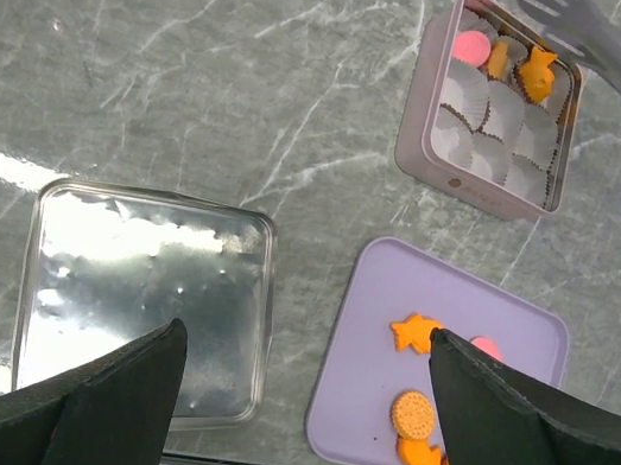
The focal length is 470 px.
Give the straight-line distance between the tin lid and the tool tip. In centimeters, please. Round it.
26 cm
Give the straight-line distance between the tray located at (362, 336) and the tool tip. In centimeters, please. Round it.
31 cm
